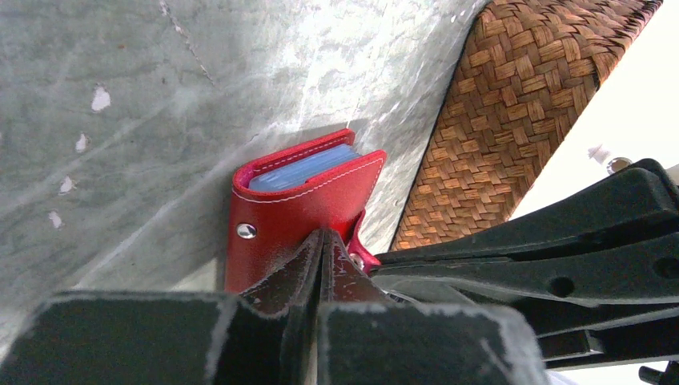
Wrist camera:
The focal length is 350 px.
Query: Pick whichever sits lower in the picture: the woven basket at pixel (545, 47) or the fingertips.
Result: The fingertips.
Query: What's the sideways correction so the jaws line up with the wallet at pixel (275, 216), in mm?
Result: 15 mm left.
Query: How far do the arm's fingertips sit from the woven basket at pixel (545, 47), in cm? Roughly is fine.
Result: 16 cm.
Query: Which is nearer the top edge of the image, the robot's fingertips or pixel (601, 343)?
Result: The robot's fingertips.
